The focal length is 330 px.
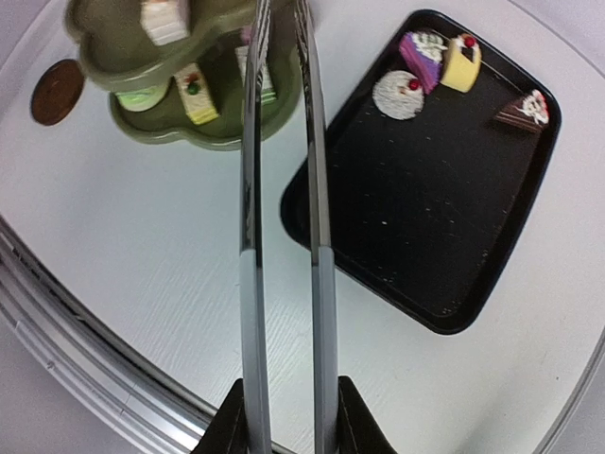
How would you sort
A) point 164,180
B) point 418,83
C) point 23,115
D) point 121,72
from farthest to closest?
point 23,115 > point 164,180 > point 418,83 > point 121,72

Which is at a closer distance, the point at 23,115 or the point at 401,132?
the point at 401,132

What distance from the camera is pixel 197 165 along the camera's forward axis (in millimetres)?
350

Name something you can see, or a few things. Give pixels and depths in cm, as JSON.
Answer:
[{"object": "black tray", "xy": [425, 218], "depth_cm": 33.0}]

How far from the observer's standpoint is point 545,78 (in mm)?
335

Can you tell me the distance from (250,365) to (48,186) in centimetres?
45.3

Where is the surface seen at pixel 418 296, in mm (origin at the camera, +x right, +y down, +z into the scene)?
(130, 73, 324)

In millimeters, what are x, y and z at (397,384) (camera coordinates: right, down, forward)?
(112, 172, 318)

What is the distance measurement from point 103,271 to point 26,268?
0.500 feet

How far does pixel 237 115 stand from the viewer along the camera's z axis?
345 mm

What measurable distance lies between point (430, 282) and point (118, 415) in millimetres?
406

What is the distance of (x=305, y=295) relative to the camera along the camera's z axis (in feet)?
1.088

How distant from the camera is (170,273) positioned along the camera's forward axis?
0.342 metres

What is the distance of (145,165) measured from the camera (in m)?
0.353

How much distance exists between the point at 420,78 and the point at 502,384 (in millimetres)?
380

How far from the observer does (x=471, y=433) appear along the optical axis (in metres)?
0.305

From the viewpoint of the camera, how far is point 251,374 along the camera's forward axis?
0.227 ft

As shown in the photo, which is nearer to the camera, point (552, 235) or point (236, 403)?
point (236, 403)
